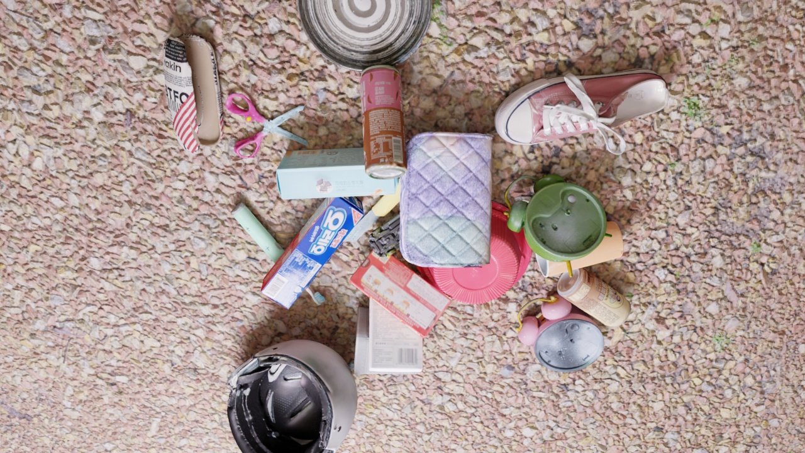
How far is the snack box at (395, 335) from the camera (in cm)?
94.2
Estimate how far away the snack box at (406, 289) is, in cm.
93.0
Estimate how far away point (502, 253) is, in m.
0.90
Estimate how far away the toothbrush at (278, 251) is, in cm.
95.6
